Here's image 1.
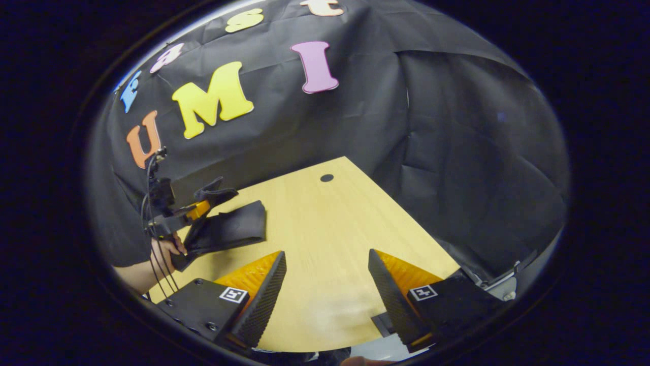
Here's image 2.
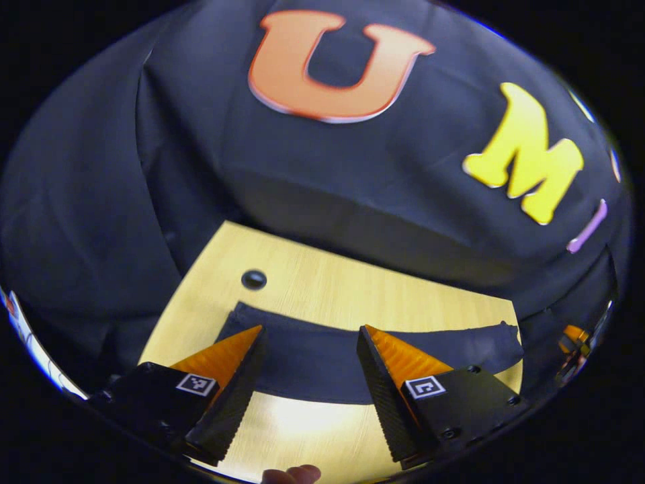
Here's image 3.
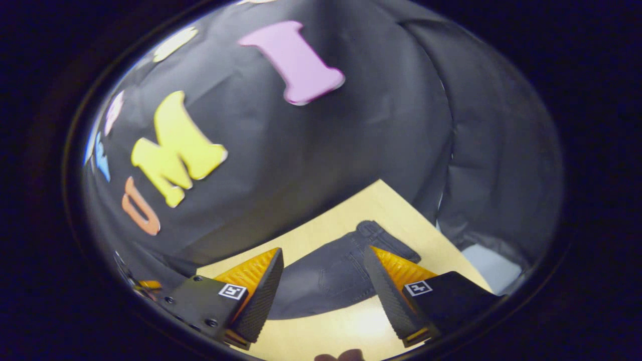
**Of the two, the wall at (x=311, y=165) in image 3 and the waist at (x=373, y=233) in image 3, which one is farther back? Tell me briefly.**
the wall

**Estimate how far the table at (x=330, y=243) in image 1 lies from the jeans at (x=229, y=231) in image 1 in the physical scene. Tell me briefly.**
About 30.6 cm.

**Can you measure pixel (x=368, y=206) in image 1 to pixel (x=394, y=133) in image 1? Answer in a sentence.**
I'd say 49.5 cm.

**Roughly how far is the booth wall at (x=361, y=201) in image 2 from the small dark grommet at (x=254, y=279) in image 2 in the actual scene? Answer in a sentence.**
The distance is about 28.1 cm.

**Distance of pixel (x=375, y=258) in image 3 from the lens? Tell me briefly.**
About 11.3 cm.

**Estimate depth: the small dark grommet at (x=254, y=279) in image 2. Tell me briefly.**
Roughly 41.7 cm from the viewpoint.

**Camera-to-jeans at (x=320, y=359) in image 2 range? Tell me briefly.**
31.9 cm, roughly.

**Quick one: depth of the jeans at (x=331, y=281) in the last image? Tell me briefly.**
Roughly 32.7 cm from the viewpoint.

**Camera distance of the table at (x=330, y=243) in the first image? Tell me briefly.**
Approximately 37.3 cm.

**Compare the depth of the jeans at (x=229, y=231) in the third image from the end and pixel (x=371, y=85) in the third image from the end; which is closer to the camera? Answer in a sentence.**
The jeans at (x=229, y=231) in the third image from the end is closest.

